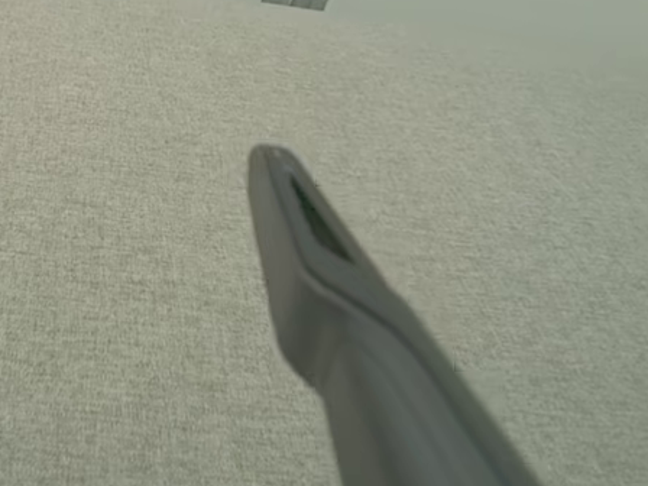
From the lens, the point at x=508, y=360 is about 282mm away.
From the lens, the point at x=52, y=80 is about 319mm away.
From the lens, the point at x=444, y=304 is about 292mm away.
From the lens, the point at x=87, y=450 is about 201mm away.
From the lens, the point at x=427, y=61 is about 463mm away.
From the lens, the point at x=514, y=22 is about 896mm away.
